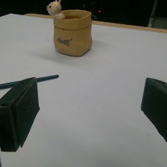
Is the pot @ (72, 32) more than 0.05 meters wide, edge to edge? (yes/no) Yes
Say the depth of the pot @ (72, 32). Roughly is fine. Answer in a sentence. Its depth is about 0.29 meters.
